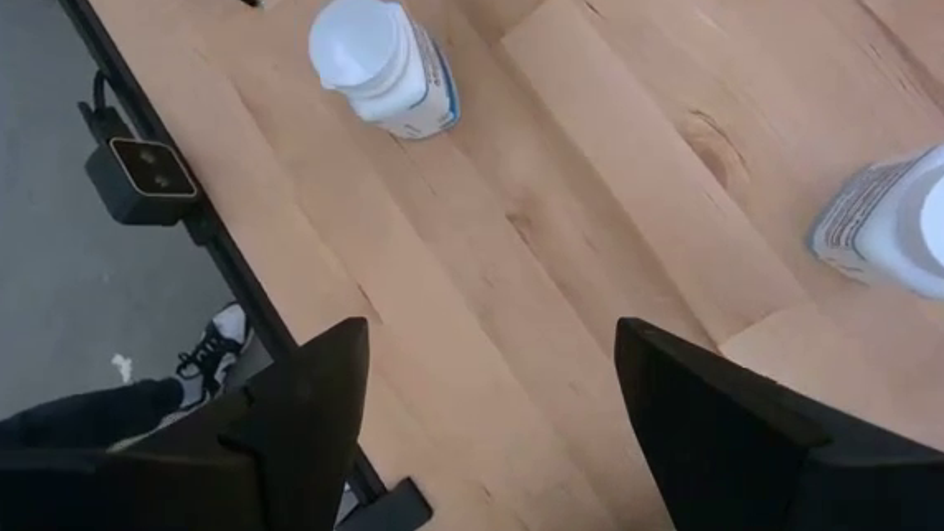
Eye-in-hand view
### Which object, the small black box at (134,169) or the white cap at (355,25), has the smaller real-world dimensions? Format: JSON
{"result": "white cap"}

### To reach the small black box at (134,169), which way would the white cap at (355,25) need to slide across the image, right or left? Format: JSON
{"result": "left"}

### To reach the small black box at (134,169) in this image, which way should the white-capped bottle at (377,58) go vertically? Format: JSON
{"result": "down"}

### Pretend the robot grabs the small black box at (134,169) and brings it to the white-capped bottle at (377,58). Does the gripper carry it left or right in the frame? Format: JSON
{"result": "right"}

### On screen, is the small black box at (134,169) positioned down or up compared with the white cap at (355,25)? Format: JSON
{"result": "down"}

